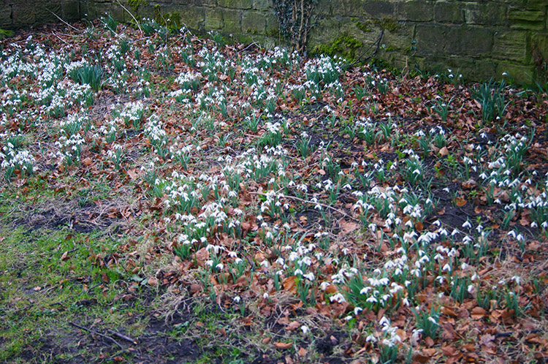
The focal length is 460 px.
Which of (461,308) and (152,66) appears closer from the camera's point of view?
(461,308)

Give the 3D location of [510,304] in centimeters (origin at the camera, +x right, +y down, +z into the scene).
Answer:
(125, 65, 242)

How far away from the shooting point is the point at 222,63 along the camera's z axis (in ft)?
21.9

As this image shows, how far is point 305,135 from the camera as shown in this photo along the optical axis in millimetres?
4484

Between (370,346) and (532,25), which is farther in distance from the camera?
(532,25)

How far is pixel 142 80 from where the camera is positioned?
6305mm

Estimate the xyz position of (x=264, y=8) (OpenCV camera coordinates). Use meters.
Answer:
(-0.13, -2.55, 6.72)

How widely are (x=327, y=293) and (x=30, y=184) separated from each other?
321cm

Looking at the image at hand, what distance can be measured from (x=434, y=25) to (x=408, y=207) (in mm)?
3153

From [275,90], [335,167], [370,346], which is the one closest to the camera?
[370,346]

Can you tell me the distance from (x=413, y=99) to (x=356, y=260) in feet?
8.64

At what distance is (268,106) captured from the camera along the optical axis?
513 centimetres

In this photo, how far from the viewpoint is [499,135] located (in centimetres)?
419

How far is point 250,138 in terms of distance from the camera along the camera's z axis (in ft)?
15.5

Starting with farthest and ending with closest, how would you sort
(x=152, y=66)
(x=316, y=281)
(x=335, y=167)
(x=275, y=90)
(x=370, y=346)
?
(x=152, y=66)
(x=275, y=90)
(x=335, y=167)
(x=316, y=281)
(x=370, y=346)

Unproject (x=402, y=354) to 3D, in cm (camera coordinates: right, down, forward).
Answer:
(64, 85, 227)

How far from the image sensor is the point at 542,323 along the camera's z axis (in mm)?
2369

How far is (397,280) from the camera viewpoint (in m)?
2.65

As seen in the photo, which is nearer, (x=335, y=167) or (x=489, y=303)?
(x=489, y=303)

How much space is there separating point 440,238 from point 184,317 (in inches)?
68.5

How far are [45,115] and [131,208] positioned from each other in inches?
112

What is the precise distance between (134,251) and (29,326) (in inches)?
32.2

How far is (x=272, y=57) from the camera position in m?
6.43
